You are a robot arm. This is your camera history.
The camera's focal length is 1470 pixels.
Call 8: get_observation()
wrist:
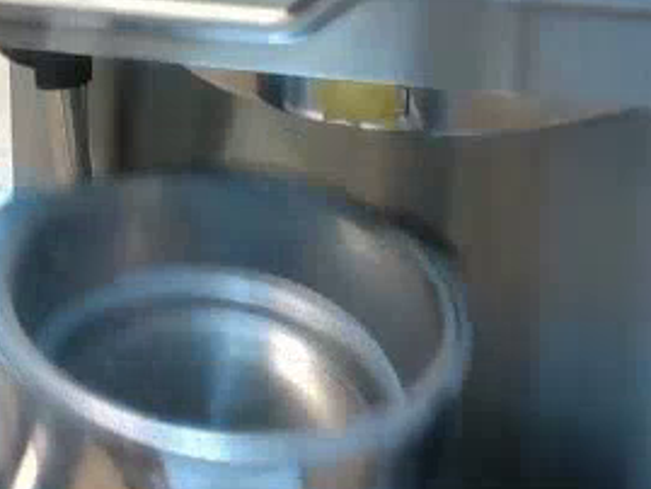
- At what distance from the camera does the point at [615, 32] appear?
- 0.161m
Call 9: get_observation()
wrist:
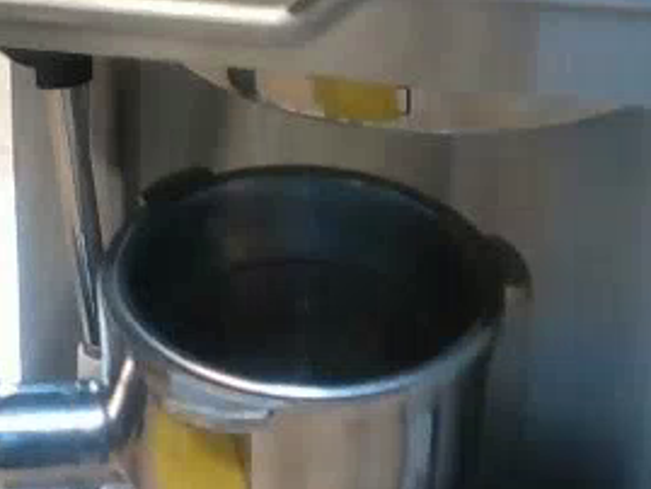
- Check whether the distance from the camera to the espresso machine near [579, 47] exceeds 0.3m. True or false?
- false
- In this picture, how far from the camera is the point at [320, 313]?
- 0.249m
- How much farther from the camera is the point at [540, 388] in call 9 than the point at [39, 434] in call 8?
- 0.163m
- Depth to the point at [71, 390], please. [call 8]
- 0.165m
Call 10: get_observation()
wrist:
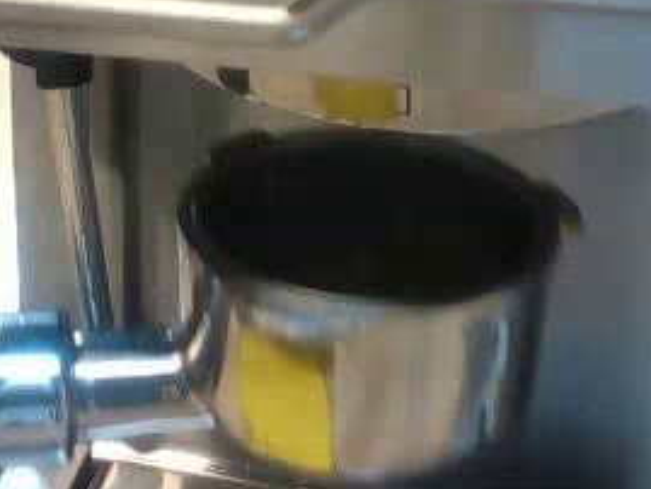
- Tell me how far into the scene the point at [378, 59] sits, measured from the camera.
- 0.169m
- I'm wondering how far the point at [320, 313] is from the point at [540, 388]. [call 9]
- 0.095m
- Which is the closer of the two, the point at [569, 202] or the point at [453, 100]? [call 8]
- the point at [453, 100]
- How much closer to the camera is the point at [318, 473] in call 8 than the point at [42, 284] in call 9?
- 0.184m
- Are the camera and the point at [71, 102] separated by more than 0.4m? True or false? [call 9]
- false
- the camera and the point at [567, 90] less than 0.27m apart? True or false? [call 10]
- true
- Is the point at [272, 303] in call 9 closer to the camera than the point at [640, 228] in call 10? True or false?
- true
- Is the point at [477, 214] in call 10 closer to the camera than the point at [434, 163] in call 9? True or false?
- true
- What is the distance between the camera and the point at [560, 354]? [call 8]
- 0.323m
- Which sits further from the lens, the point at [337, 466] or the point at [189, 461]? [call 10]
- the point at [189, 461]
